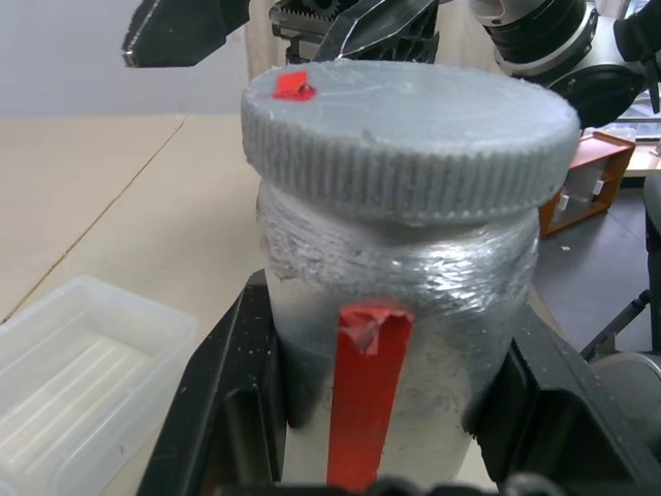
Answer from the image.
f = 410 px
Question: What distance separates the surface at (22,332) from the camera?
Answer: 244 millimetres

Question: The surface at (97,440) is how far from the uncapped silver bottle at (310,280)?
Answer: not in view

